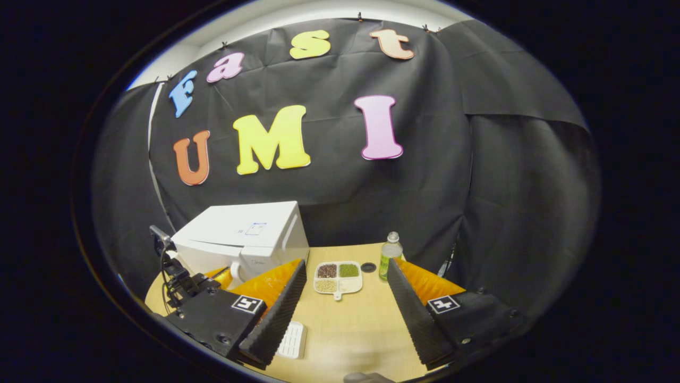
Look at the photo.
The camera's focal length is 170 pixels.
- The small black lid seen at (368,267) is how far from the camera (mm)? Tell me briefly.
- About 546 millimetres.
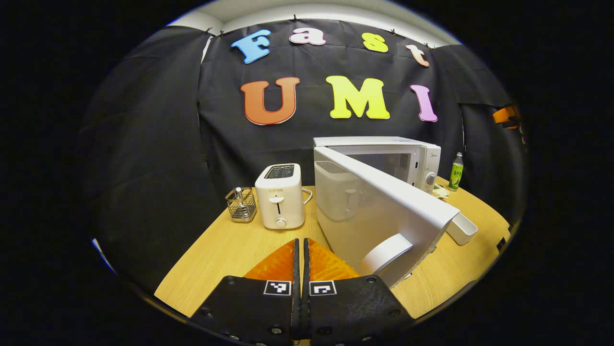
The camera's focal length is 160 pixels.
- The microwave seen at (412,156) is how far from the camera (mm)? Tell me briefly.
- About 377 millimetres.
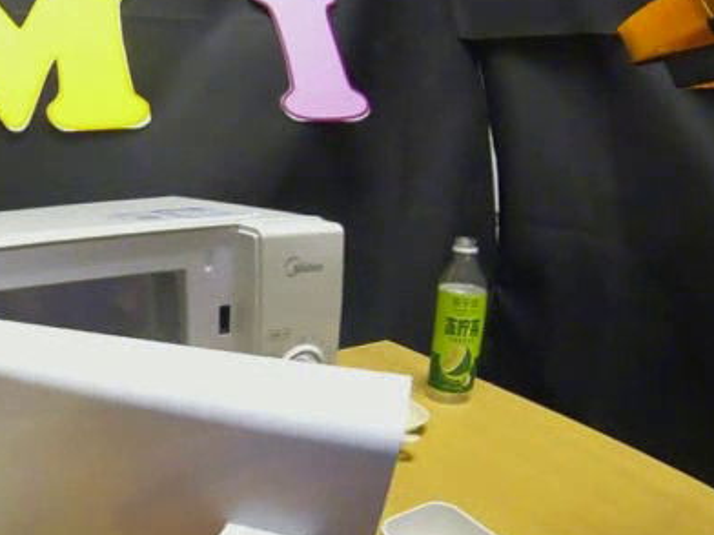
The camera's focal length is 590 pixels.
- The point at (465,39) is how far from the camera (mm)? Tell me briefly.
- About 1044 millimetres.
